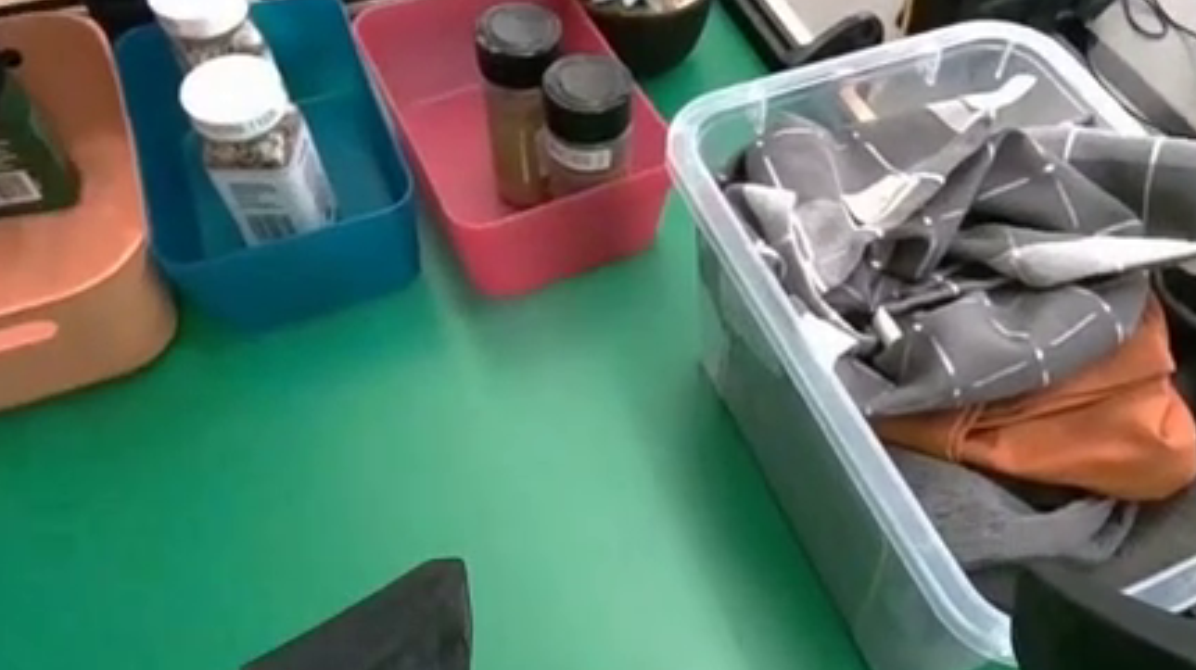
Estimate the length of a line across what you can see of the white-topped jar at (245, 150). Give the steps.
Actual size: about 5.1 cm
Edge pixels: (208, 165), (307, 128)
Size in the image = sqrt((307 - 208)^2 + (165 - 128)^2) = 106 px
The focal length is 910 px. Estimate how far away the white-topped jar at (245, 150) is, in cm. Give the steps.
Depth = focal length * actual size / size in the image = 910 * 5.1 / 106 = 43.8 cm
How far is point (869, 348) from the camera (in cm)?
34.7
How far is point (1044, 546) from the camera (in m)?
0.295
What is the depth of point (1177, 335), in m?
0.351
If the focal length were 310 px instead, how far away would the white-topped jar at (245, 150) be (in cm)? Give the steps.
Depth = focal length * actual size / size in the image = 310 * 5.1 / 106 = 14.9 cm
